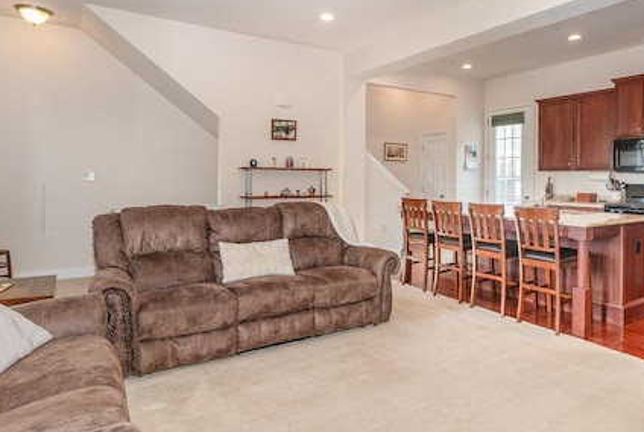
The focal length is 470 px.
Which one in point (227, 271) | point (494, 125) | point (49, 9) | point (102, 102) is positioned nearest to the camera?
point (227, 271)

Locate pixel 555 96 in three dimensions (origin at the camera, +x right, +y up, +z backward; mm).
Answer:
(3399, 1738, -6471)

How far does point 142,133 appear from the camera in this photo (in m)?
6.15

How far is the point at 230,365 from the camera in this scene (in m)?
3.23

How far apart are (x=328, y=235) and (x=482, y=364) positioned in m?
1.78

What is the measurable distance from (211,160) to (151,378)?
12.8ft

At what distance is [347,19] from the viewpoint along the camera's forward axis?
4773mm

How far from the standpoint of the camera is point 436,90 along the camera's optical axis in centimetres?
728

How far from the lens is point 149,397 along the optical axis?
9.30 ft

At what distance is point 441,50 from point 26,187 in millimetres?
4833

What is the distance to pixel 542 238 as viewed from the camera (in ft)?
12.1

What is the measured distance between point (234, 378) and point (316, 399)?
0.61 meters

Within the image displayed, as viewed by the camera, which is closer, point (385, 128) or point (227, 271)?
point (227, 271)

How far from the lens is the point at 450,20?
14.3 ft

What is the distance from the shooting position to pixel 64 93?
5.79 metres

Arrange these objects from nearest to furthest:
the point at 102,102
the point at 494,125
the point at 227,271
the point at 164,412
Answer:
the point at 164,412
the point at 227,271
the point at 102,102
the point at 494,125

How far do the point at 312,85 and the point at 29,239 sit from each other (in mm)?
3691

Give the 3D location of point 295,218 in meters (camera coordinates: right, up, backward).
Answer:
(-0.22, -0.01, -4.20)

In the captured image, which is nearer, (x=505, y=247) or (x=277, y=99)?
(x=505, y=247)

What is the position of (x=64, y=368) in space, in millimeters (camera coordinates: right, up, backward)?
(-1005, -596, -2040)

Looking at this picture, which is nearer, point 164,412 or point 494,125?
point 164,412

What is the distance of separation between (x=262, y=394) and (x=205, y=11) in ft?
12.2

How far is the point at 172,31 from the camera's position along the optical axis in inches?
203
